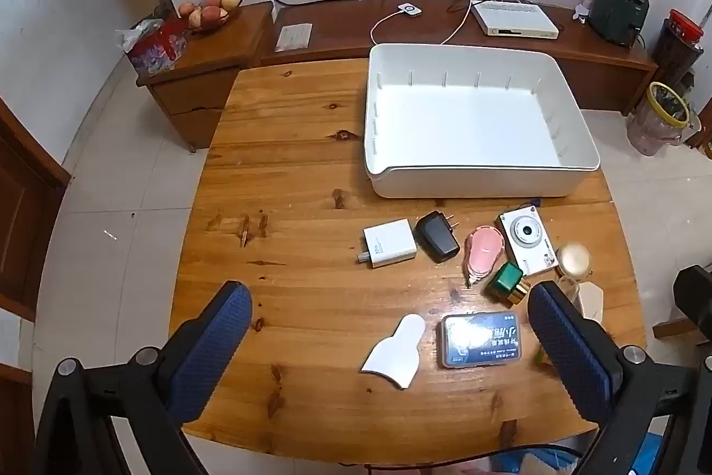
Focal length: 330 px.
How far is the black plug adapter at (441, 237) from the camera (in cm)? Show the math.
Real size ~ 5.9 cm
Opposite edges: (425, 216), (455, 255)
Size in pixels = sqrt((455 - 425)**2 + (255 - 216)**2) = 49 px
Distance = focal length * real size / size in pixels = 330 * 5.9 / 49 = 39.7 cm
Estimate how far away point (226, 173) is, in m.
0.467
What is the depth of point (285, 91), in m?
0.554
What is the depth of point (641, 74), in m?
1.146
